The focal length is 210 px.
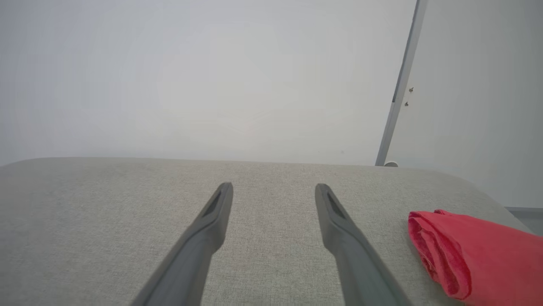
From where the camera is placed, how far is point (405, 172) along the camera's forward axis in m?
0.401

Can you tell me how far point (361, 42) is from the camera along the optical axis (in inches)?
18.83

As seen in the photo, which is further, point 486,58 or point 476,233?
point 486,58

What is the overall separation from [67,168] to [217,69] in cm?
39.1

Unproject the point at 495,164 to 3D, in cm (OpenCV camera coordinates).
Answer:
(69.4, 3.7, 61.7)

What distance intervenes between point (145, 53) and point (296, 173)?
1.528ft

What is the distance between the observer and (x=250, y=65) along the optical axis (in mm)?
509

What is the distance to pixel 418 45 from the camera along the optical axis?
49.3cm

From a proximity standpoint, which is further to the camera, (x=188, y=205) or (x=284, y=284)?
(x=188, y=205)

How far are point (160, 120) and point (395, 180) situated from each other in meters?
0.586

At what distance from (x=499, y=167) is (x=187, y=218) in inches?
35.25

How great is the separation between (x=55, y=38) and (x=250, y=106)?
51.0 cm

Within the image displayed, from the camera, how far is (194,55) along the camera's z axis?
504mm

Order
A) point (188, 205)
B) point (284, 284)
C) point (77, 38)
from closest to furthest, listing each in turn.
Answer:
point (284, 284)
point (188, 205)
point (77, 38)

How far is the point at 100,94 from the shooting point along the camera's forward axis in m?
0.558

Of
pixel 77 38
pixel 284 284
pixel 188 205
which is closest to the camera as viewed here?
pixel 284 284

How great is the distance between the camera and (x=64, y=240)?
0.252m

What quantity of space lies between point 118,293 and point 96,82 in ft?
1.866

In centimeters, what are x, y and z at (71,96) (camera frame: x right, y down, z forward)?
(-55.2, -15.5, 56.3)

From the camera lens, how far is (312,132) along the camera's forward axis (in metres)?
0.578

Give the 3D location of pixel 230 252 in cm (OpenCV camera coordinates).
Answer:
(-4.5, 11.2, 23.3)

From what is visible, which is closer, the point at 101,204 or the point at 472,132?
the point at 101,204

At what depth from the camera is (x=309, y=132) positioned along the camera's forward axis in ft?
1.898
